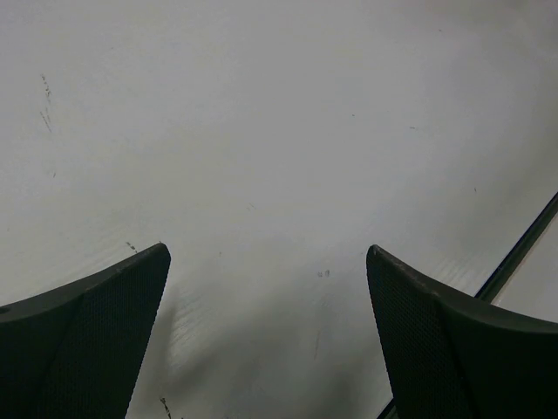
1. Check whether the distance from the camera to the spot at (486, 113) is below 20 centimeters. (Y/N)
N
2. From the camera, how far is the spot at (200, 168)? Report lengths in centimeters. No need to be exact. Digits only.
23
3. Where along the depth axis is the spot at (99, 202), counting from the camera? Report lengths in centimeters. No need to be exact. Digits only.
20
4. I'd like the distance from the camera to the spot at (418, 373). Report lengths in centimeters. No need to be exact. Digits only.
9
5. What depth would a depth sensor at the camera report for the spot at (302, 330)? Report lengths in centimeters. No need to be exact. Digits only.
20
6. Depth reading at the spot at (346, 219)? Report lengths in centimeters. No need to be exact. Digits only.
24
